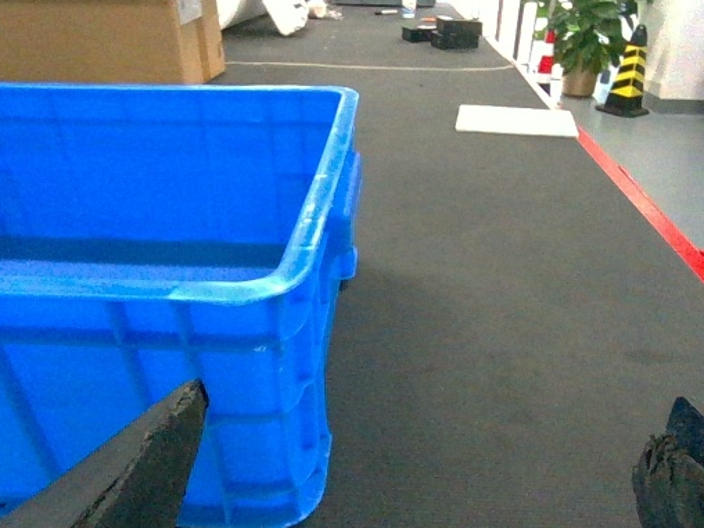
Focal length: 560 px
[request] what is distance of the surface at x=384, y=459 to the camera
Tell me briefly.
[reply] The surface at x=384, y=459 is at a depth of 358 mm.
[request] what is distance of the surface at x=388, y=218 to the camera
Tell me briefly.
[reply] The surface at x=388, y=218 is at a depth of 684 mm.
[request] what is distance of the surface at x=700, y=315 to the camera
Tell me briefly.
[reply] The surface at x=700, y=315 is at a depth of 501 mm.
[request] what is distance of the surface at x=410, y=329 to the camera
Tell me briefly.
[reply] The surface at x=410, y=329 is at a depth of 482 mm.
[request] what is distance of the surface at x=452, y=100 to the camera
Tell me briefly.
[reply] The surface at x=452, y=100 is at a depth of 1170 mm.
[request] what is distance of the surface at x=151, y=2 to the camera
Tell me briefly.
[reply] The surface at x=151, y=2 is at a depth of 1088 mm.
